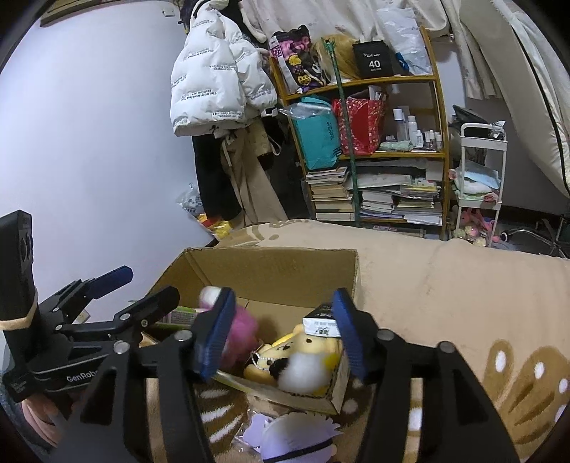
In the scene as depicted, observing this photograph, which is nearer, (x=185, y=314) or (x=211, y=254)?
(x=185, y=314)

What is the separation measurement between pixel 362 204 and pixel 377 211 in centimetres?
7.9

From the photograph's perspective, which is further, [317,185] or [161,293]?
[317,185]

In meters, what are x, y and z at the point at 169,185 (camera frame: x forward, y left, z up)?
(1.086, 0.639, 0.285)

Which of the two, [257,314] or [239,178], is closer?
[257,314]

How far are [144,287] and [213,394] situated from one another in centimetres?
108.0

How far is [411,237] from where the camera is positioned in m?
0.38

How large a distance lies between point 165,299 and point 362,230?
40.0 centimetres

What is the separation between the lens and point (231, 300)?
0.11 m

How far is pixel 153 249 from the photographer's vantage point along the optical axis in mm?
1067

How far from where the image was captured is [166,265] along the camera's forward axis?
45.09 inches

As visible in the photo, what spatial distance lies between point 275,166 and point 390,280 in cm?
94.7

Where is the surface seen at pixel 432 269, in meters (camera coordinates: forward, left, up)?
(0.288, -0.235, -0.053)

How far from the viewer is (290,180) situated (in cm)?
115.9

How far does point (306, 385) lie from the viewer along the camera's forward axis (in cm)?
13.7

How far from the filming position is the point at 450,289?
0.25 metres

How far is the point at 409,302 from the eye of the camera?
10.18 inches
